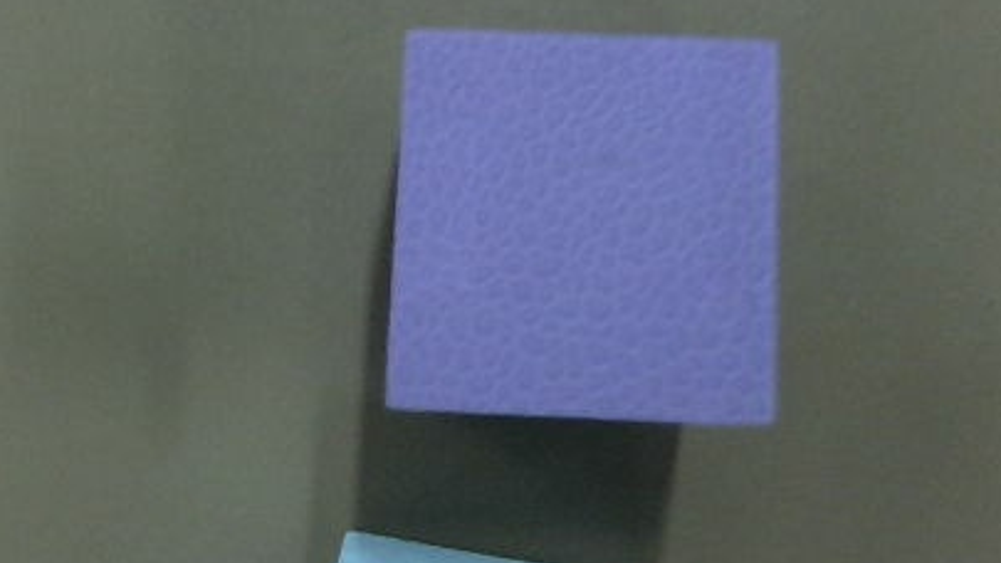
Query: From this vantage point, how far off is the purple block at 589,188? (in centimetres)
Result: 18.4cm
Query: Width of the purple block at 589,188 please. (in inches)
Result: 2.4in
